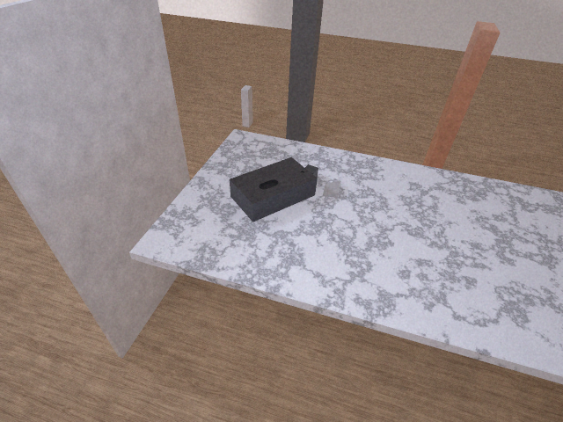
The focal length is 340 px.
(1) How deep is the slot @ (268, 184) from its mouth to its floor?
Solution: 0.01 metres
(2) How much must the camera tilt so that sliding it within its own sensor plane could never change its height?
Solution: 48°
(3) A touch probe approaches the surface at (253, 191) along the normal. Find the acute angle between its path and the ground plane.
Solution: 90°
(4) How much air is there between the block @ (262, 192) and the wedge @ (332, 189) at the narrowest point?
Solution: 0.02 metres
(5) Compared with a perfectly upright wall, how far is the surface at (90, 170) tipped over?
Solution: 0°
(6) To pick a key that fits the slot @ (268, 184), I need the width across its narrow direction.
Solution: 0.03 metres
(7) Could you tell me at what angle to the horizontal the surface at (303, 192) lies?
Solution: 90°
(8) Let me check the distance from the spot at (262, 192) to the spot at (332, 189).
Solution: 0.23 metres
